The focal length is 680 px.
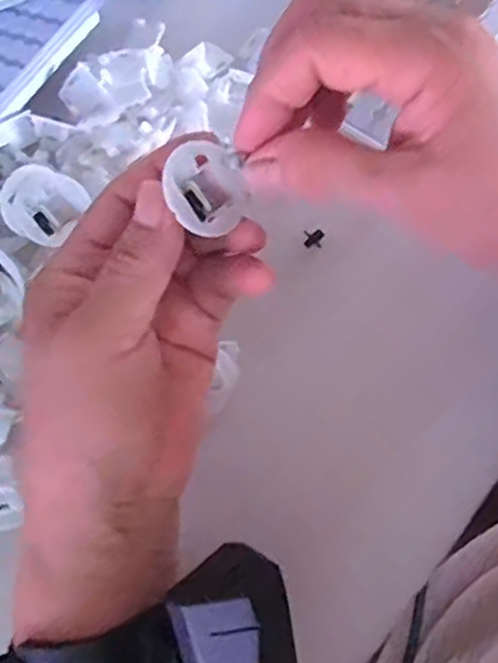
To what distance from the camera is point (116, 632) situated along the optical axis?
234mm

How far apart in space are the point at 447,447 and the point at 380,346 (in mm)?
54

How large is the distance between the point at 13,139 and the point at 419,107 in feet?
0.719

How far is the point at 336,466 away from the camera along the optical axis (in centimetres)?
30.7

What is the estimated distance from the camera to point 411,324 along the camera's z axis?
0.986ft

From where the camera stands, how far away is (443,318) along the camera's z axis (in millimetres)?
296

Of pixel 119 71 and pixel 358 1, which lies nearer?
pixel 358 1

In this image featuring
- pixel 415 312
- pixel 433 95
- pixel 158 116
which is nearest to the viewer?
pixel 433 95

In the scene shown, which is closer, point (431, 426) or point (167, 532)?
point (167, 532)

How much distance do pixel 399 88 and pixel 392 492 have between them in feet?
0.601

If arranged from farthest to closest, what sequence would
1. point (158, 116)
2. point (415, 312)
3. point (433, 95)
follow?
point (158, 116), point (415, 312), point (433, 95)

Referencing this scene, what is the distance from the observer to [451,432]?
0.301 metres

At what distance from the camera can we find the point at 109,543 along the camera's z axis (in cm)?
23.2

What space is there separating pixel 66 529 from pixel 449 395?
6.59 inches

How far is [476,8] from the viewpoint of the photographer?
330 mm

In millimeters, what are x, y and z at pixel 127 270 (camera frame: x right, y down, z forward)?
(-39, -20, 225)

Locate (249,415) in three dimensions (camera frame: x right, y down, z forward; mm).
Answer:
(1, 37, 305)

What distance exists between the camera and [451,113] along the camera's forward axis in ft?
0.611

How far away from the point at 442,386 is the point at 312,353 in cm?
6.0

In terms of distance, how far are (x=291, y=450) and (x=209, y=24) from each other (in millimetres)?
249

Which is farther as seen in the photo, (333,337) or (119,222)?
(333,337)

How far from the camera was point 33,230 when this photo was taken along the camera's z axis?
0.310m

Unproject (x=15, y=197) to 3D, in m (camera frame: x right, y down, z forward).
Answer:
(-0.103, -0.060, 0.308)
